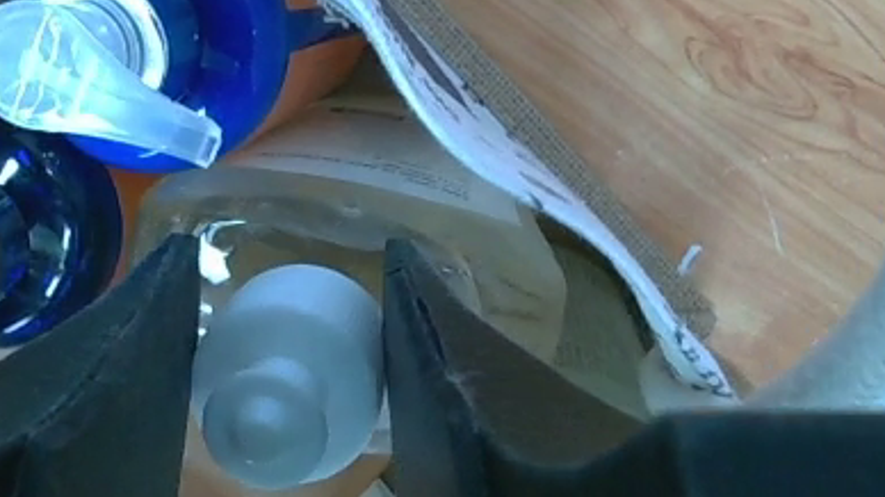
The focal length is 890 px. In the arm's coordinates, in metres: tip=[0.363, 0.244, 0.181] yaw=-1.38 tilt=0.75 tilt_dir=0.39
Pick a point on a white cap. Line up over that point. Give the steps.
White cap: at (286, 368)
Spot straight below the gripper: (290, 260)
Offset right in the picture ≈ 0.006 m
Offset up in the picture ≈ -0.008 m
Picture right, in the arm's axes = (cos(yaw), sin(yaw)) = (cos(-1.38), sin(-1.38)) = (0.190, -0.982)
Picture up, in the arm's axes = (-sin(yaw), cos(yaw)) = (0.982, 0.190)
Move = offset right × picture right + offset up × picture up = 0.006 × (0.190, -0.982) + (-0.008) × (0.982, 0.190) = (-0.007, -0.007) m
Goal = tip + move = (0.363, 0.244) + (-0.007, -0.007) = (0.356, 0.237) m
Length of the move = √((-0.007)² + (-0.007)²) = 0.010 m
Lined up already (within 0.02 m)? 0.010 < 0.02, so yes
